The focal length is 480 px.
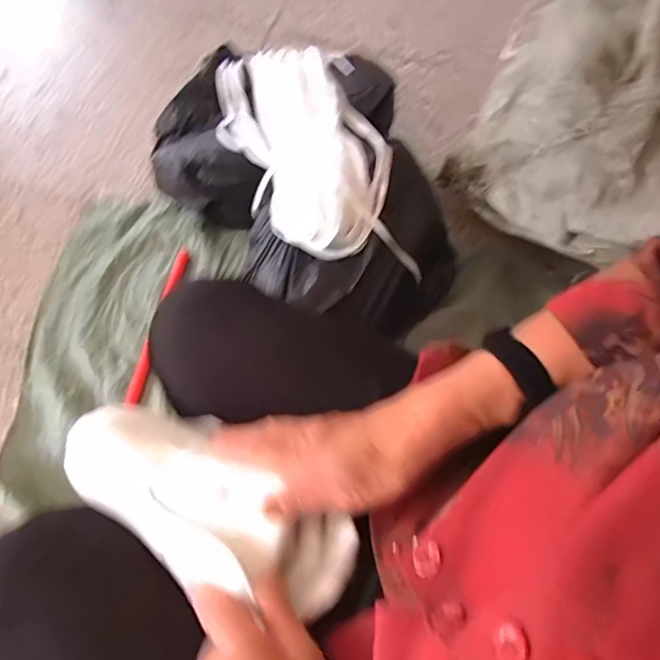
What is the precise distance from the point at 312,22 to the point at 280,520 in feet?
4.784

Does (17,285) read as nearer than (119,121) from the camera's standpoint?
Yes

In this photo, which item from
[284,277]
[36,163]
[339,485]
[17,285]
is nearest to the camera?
[339,485]

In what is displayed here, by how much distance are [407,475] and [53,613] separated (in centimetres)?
25.3

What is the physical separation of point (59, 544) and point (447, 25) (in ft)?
4.463

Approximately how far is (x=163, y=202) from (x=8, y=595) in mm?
836

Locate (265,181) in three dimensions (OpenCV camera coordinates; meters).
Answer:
(-0.115, -0.262, 0.854)

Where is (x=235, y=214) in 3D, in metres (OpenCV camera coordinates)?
(-0.179, -0.219, 0.918)

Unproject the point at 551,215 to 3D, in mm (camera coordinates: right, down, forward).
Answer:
(351, -182, 770)

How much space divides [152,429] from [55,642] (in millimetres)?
155

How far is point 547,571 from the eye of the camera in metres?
0.153

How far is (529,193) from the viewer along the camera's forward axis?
0.797 meters

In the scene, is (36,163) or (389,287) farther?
(36,163)

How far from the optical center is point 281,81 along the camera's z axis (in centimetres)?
92.4

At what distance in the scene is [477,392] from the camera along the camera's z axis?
320 mm

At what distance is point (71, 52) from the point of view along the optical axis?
1.170 meters

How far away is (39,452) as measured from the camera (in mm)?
804

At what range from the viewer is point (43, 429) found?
2.720 ft

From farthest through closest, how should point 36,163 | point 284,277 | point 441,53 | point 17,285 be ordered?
1. point 441,53
2. point 36,163
3. point 17,285
4. point 284,277

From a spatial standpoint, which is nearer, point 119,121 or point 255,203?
point 255,203

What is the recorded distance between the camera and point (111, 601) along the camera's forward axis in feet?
1.133

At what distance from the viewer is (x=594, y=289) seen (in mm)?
314

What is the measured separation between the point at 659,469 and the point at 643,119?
68.3cm
